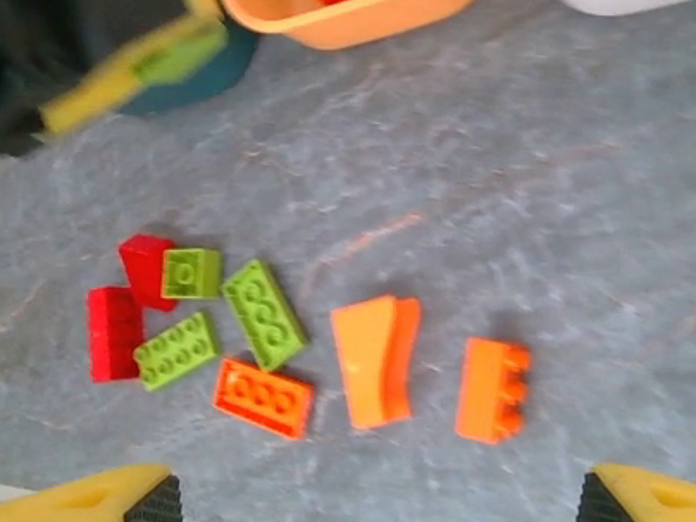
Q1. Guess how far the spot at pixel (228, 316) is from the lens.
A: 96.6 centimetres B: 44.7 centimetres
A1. B

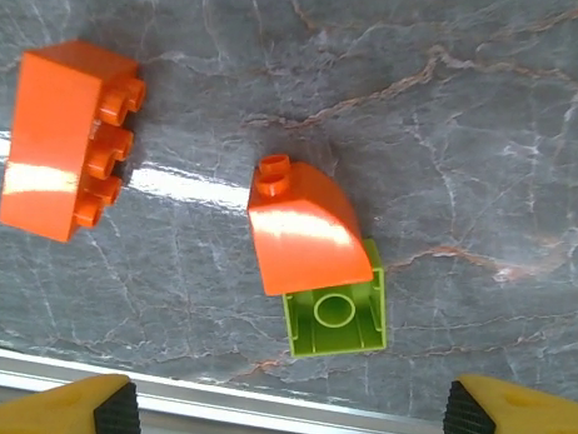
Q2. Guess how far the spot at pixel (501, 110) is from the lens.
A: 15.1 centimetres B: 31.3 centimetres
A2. A

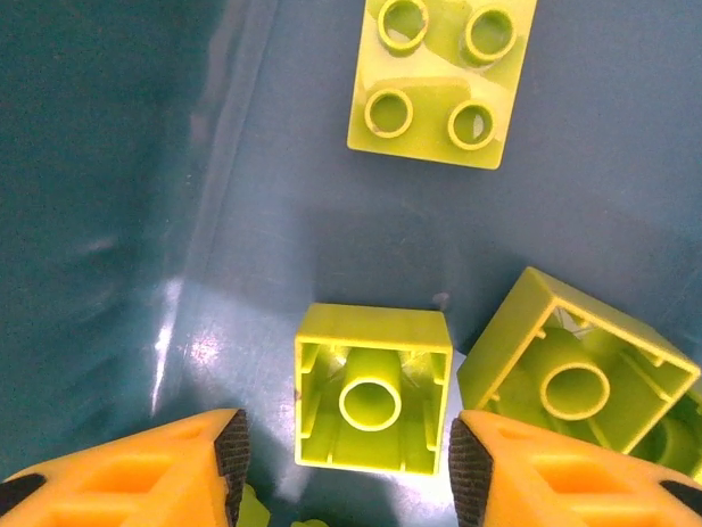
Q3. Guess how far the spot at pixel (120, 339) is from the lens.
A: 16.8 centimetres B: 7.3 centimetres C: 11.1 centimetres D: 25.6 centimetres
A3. C

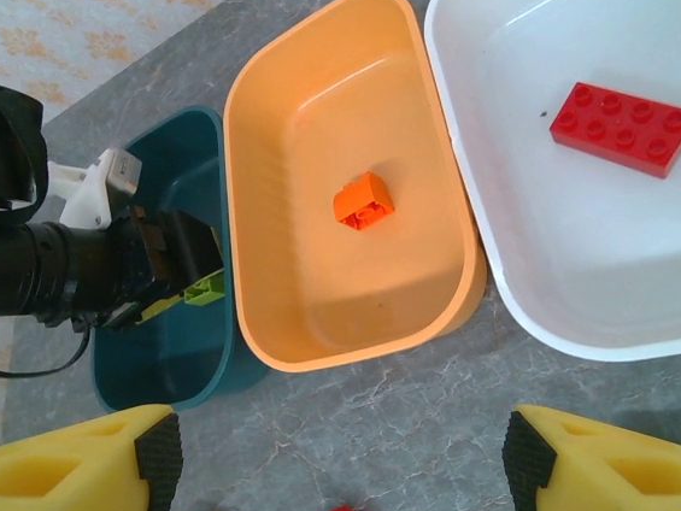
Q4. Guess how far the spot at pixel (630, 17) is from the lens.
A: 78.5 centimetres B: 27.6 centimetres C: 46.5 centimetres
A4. B

